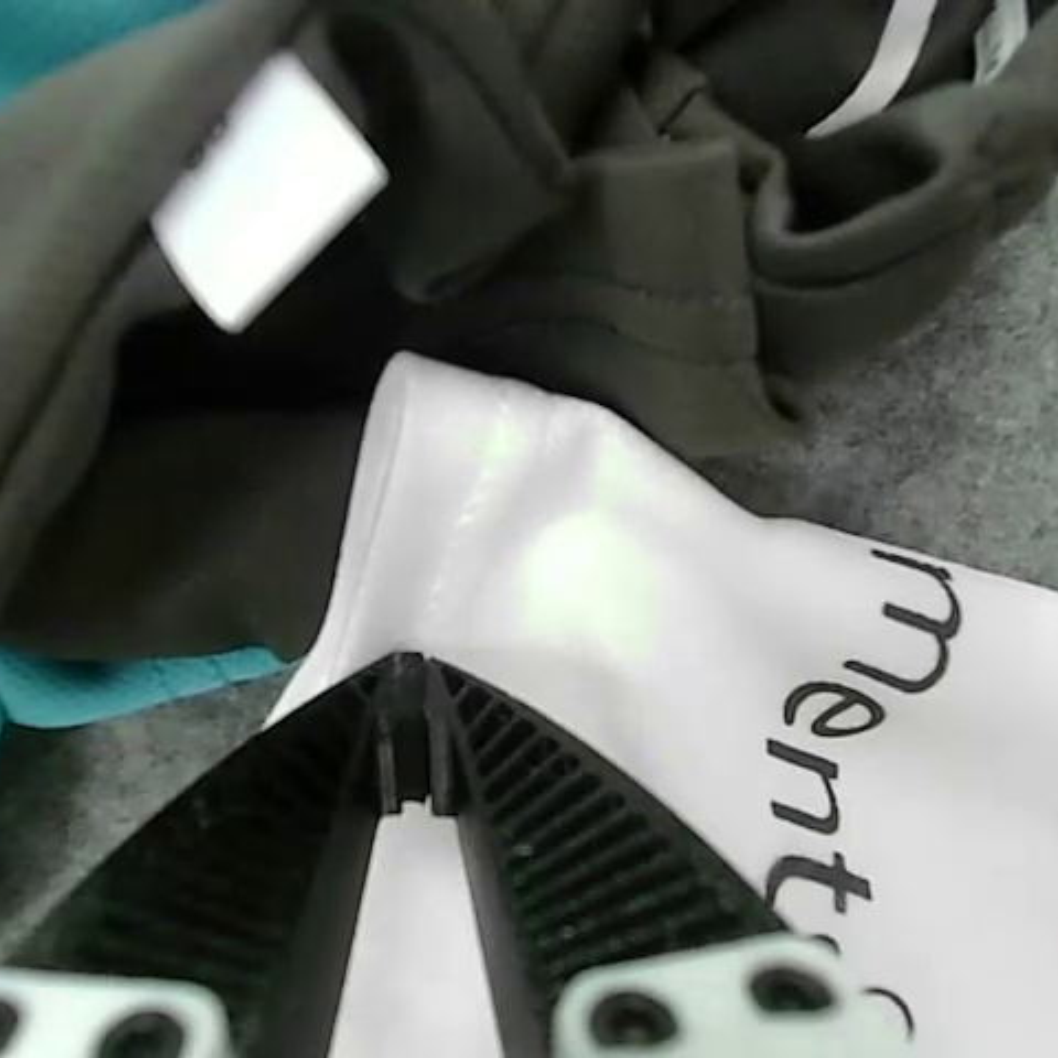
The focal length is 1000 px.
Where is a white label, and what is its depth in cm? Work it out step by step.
Location: (263, 188)
Opposite edges: (176, 276), (339, 109)
Size in the image = √((339 - 176)² + (276 - 109)²) = 233 px
Physical size ≈ 1.6 cm
Distance from the camera = focal length · physical size / size in the image = 1000 · 1.6 / 233 = 6.9 cm
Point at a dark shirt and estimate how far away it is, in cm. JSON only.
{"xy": [9, 331], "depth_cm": 7.0}
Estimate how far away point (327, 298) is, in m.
0.109
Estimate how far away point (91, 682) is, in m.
0.126
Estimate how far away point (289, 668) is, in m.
0.140
